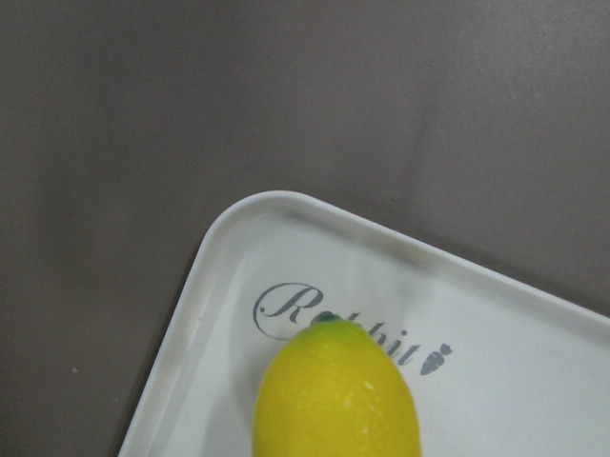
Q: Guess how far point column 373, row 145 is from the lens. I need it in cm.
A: 19.4 cm
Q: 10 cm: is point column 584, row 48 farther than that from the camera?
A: yes
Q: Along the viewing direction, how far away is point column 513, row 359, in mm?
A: 190 mm
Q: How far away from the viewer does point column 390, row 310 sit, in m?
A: 0.190 m
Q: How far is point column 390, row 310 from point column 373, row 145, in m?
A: 0.073 m
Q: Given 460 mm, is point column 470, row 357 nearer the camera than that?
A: yes
